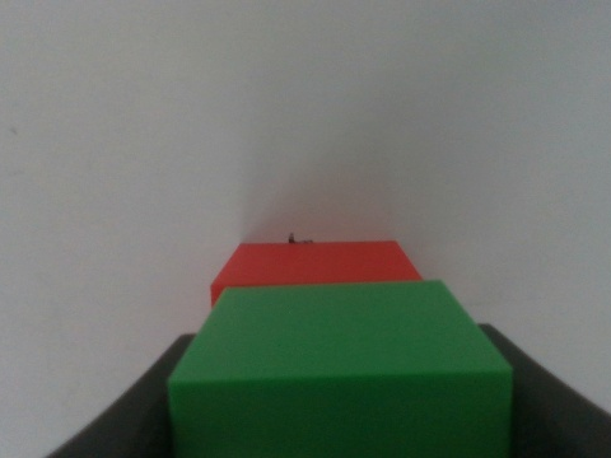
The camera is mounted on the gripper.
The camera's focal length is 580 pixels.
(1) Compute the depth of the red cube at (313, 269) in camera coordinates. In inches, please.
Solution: 6.1
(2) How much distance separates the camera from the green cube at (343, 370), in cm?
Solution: 9.0
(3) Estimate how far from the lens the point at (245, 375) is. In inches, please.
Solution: 3.5
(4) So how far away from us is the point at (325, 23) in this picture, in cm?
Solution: 17.0
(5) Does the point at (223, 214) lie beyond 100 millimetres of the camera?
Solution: yes
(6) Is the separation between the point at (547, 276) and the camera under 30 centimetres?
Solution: yes
